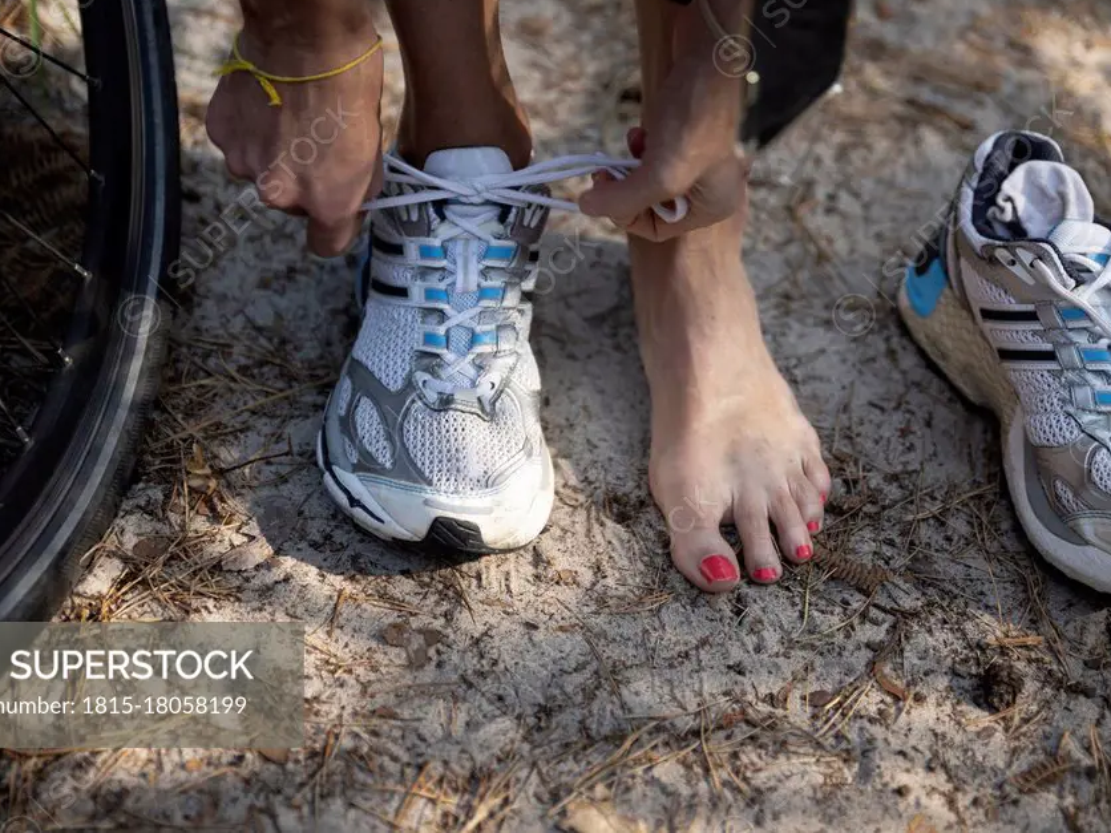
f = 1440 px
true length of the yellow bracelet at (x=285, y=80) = 7.0 cm
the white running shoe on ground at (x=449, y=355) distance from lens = 65.7 cm
